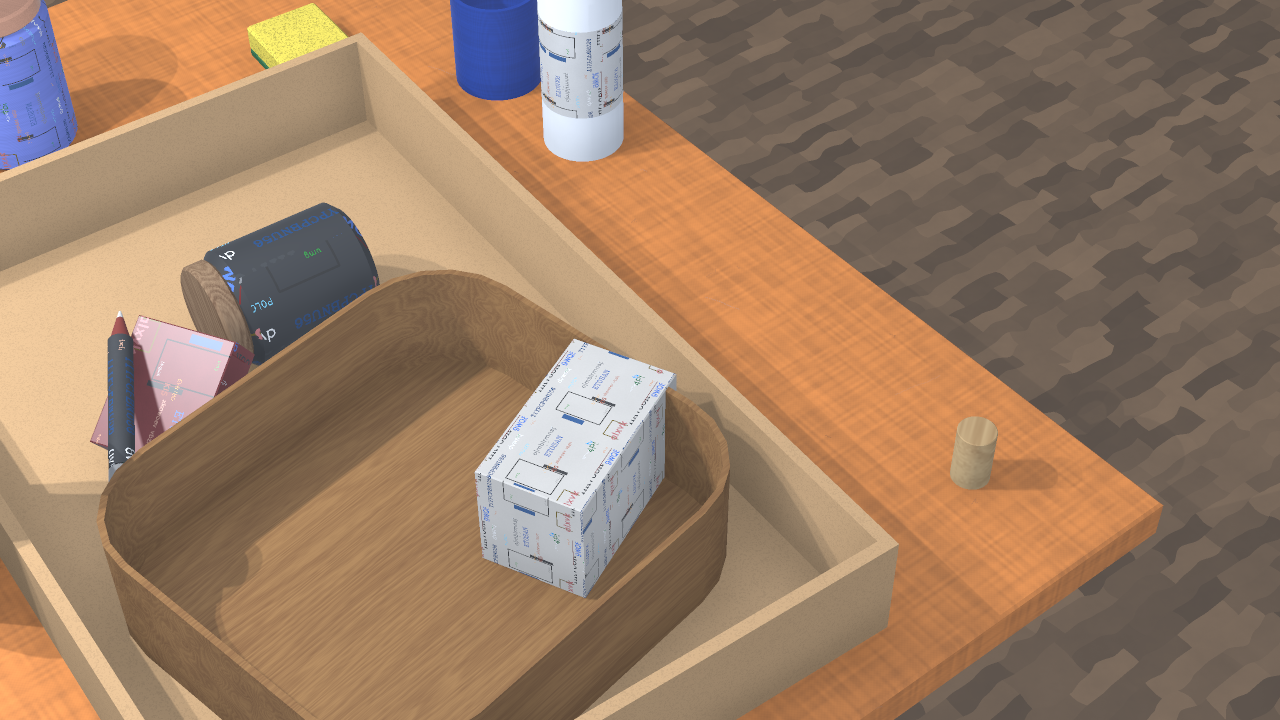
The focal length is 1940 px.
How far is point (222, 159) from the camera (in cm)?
140.9
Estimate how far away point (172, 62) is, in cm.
152.8
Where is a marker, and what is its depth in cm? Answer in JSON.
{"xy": [120, 396], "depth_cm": 117.3}
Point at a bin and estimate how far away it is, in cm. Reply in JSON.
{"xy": [383, 526], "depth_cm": 118.0}
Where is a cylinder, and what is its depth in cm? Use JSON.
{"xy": [973, 452], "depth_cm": 118.4}
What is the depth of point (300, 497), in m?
1.197
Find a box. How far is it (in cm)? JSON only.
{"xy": [575, 468], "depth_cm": 110.8}
